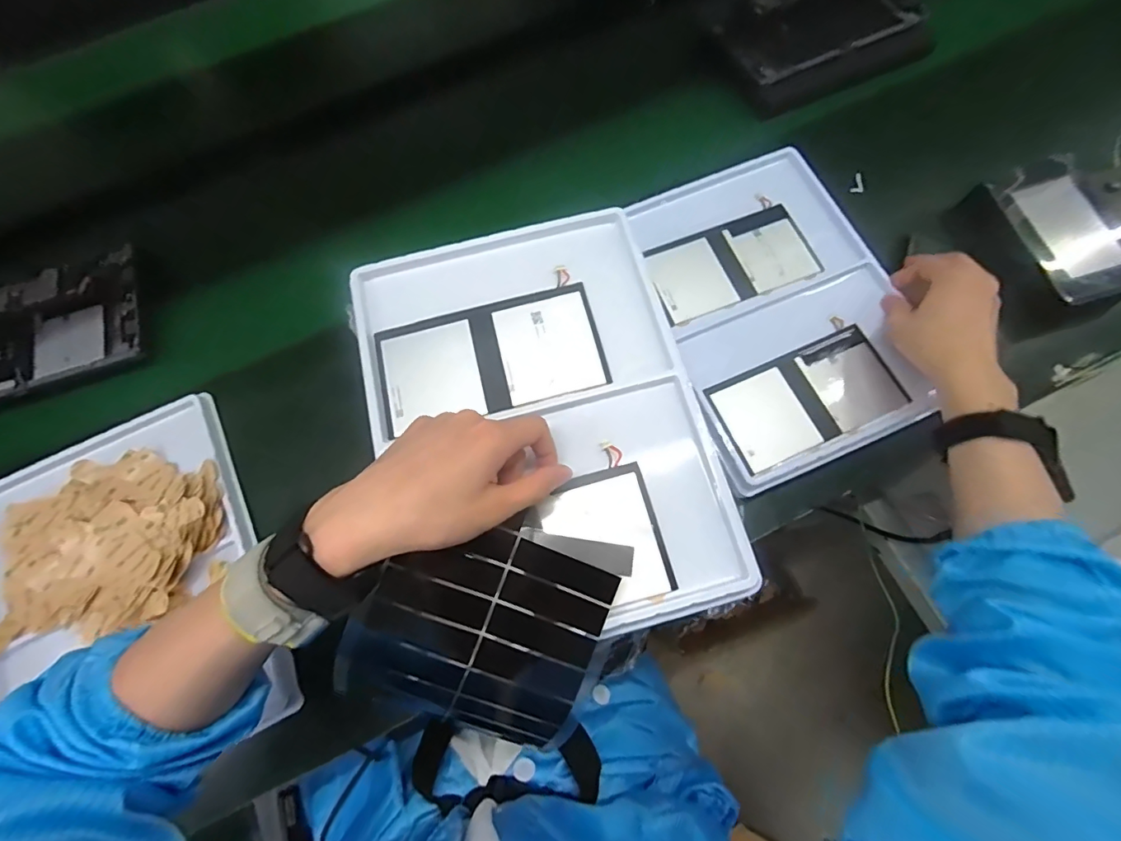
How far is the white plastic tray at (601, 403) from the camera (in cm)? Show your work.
Edge pixels: (469, 240), (612, 637)
Real size ≈ 32.2 cm
Size in pixels = √((612 − 469)² + (637 − 240)²) = 422 px
Focal length ≈ 480 px
Distance = focal length × real size / size in pixels = 480 × 32.2 / 422 = 36.6 cm
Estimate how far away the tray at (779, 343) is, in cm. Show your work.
Edge pixels: (726, 169), (838, 458)
Real size ≈ 31.6 cm
Size in pixels = √((838 − 726)² + (458 − 169)²) = 310 px
Distance = focal length × real size / size in pixels = 480 × 31.6 / 310 = 48.9 cm
